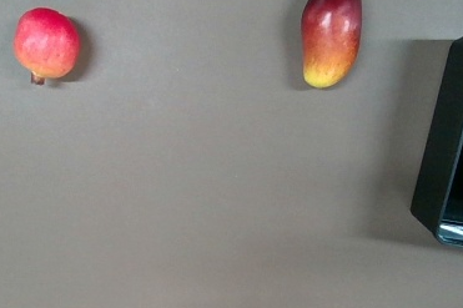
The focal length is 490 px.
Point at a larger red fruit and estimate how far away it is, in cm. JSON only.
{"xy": [46, 36], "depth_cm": 54.3}
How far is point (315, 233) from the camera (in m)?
0.639
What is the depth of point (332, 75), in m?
0.556
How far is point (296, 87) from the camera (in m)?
0.602
